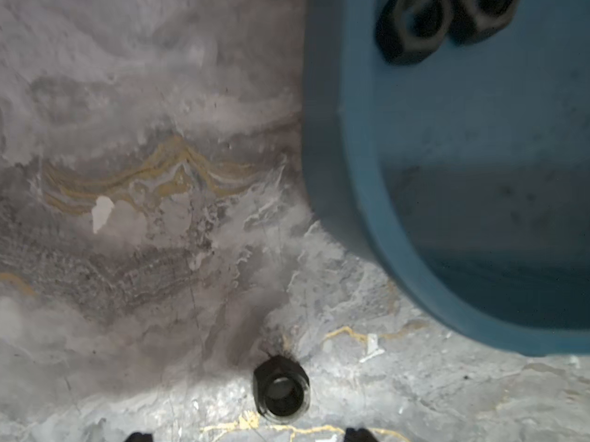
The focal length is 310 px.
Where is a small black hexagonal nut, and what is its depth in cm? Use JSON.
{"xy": [416, 14], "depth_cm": 11.0}
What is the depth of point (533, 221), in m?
0.130
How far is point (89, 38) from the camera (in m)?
0.106
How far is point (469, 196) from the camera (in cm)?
12.4
